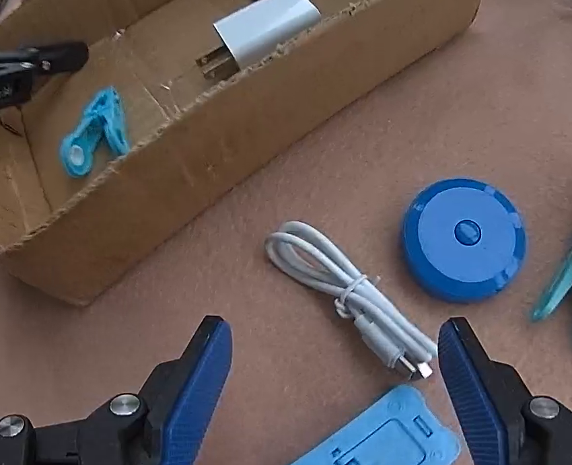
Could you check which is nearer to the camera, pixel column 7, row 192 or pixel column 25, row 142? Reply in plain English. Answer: Between pixel column 7, row 192 and pixel column 25, row 142, the one closer to the camera is pixel column 7, row 192.
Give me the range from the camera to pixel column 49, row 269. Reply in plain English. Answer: The distance between the camera and pixel column 49, row 269 comes out to 13 cm.
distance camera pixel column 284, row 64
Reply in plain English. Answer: The distance between the lens and pixel column 284, row 64 is 13 cm.
